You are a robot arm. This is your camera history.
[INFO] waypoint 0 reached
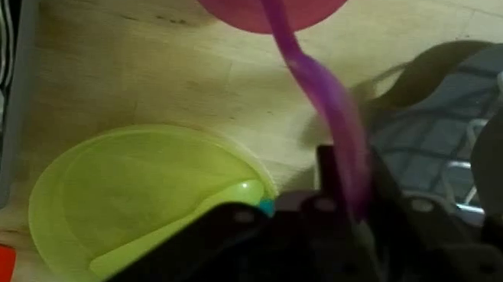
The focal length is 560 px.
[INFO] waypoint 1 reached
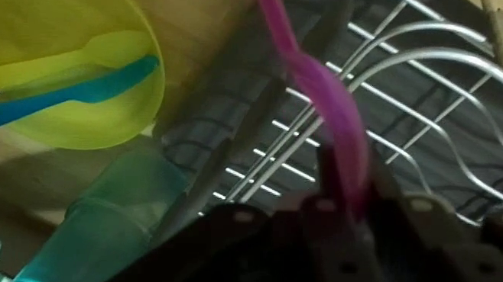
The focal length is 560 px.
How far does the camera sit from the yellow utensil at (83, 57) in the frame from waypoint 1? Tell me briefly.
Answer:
Its depth is about 0.429 m.
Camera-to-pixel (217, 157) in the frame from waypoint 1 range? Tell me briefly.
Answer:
About 0.357 m.
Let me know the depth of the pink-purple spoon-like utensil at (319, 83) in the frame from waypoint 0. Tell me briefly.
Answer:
I'd estimate 0.155 m.
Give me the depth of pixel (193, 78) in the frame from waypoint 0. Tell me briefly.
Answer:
I'd say 0.350 m.
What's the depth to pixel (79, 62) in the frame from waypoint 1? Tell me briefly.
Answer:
0.433 m, roughly.
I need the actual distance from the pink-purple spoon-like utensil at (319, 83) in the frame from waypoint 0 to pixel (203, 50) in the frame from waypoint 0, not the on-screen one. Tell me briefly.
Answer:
About 0.193 m, straight-line.
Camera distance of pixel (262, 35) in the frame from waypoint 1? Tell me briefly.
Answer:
It's about 0.376 m away.
